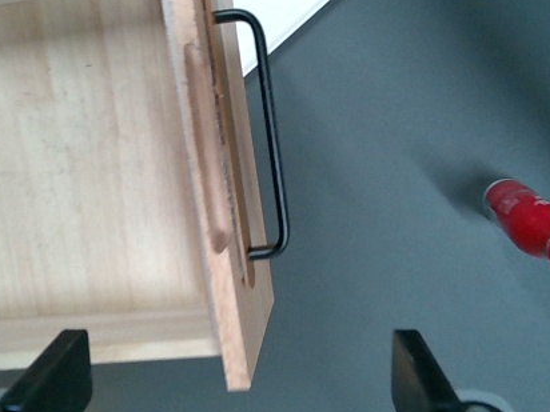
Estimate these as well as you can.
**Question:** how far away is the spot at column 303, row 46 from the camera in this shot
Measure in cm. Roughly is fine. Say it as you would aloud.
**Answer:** fifty-six centimetres

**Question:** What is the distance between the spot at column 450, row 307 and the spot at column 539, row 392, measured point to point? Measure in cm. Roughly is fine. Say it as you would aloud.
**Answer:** fifteen centimetres

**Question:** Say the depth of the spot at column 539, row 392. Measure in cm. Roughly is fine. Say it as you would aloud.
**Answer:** sixty-two centimetres

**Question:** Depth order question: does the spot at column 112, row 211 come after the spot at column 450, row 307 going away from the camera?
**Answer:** no

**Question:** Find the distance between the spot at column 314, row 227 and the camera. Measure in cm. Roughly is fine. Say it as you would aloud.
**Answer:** sixty-one centimetres

